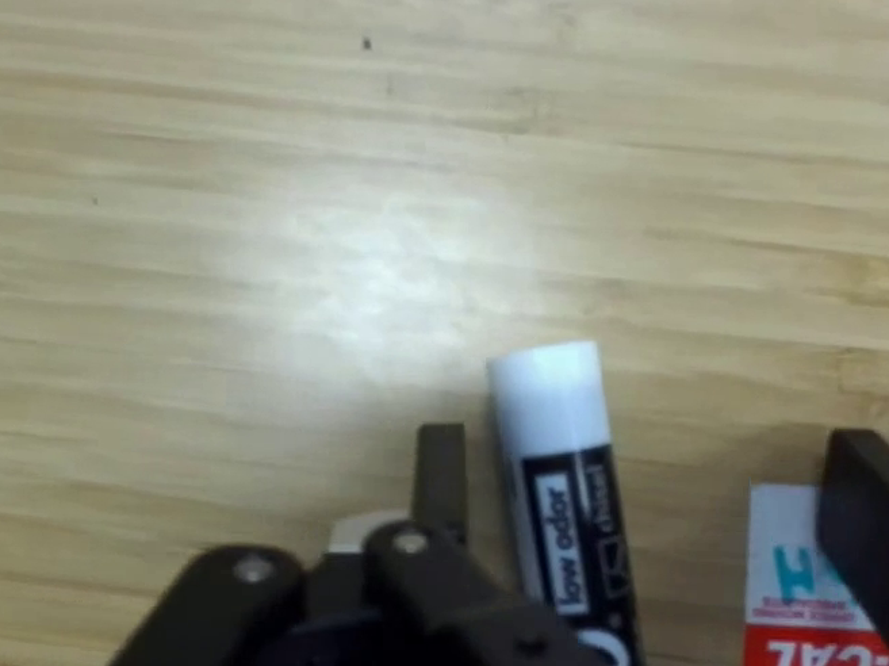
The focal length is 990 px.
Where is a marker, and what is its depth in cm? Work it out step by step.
Pixel: (551, 406)
Endpoints: (513, 529), (621, 513)
Apparent span = √((621 - 513)² + (529 - 513)²) = 109 px
Physical span ≈ 1.7 cm
Distance = focal length × physical span / apparent span = 990 × 1.7 / 109 = 15.4 cm
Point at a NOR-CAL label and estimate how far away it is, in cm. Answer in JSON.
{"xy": [822, 657], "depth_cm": 16.7}
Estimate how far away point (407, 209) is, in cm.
17.1
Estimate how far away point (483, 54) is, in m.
0.17
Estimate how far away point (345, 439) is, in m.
0.17
